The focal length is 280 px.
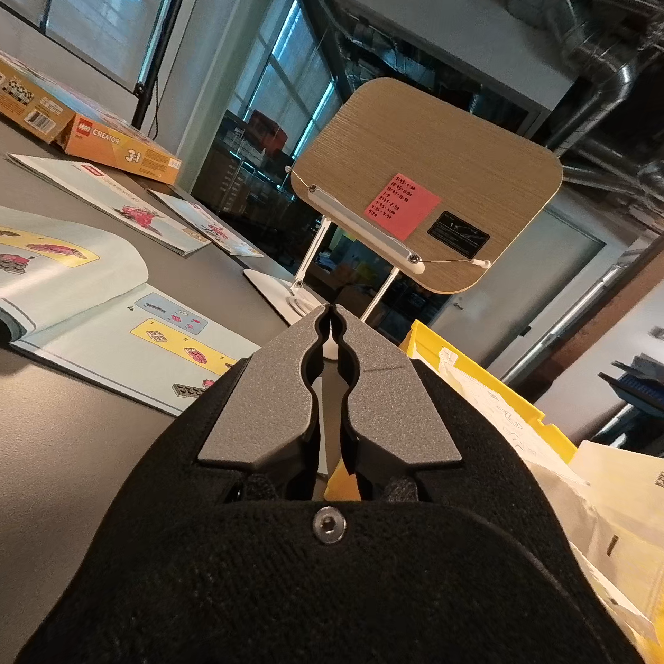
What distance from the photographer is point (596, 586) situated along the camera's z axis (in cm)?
10.8

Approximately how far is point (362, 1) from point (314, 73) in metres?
2.504

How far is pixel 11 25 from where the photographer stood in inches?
74.78

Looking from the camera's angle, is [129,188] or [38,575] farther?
[129,188]

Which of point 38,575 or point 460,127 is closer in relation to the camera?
point 38,575

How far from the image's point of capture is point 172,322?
0.239m

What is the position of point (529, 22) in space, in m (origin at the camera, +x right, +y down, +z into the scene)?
(1.456, -2.278, 2.052)

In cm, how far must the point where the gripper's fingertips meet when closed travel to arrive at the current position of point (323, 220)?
34.0

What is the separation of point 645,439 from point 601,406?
123.67 inches

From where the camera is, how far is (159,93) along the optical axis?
9.264 ft

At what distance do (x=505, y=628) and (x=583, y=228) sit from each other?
14.624 ft

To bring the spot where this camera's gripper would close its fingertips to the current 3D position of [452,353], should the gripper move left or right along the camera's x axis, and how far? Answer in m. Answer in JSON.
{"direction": "right", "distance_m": 0.145}

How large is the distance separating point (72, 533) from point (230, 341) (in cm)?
17.6

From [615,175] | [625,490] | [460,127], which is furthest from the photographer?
[615,175]

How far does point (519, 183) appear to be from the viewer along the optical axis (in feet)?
1.185

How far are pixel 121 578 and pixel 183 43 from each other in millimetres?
4120

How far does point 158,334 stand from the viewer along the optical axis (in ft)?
0.712

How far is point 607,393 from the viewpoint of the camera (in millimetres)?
3935

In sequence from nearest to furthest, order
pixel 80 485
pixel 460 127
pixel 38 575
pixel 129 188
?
pixel 38 575 → pixel 80 485 → pixel 460 127 → pixel 129 188

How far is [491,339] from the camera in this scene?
3761mm

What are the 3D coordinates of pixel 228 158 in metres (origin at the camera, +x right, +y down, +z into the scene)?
(-1.264, -2.113, 3.400)

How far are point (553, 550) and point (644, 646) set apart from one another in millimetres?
208

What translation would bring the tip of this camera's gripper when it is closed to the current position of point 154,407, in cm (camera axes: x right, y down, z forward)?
(-10.5, 5.9, 1.3)

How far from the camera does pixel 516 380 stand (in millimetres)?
2575

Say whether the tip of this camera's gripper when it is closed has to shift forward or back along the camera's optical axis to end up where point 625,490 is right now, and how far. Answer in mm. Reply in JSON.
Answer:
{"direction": "forward", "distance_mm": 44}

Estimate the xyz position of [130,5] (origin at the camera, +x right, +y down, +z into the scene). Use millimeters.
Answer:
(-1701, -2758, 2352)
